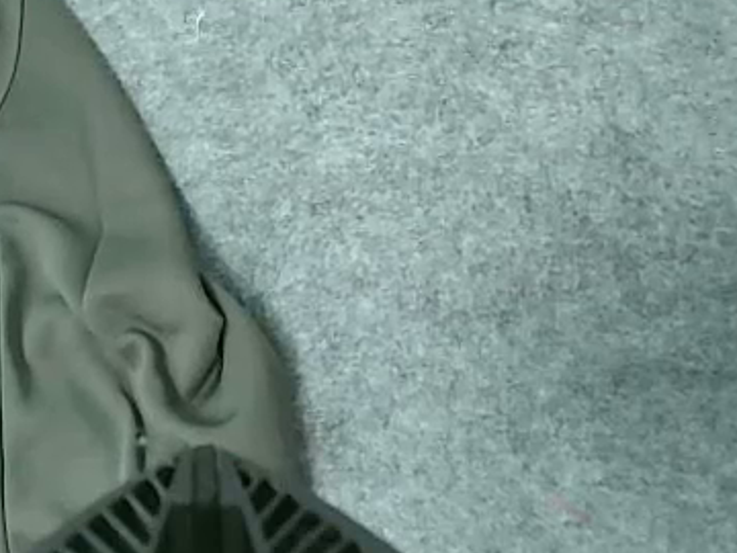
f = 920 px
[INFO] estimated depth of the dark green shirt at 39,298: 32.4 centimetres
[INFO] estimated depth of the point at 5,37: 36.9 centimetres
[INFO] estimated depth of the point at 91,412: 30.9 centimetres
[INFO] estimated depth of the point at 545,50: 33.7 centimetres
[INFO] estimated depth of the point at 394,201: 32.7 centimetres
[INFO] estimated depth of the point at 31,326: 32.1 centimetres
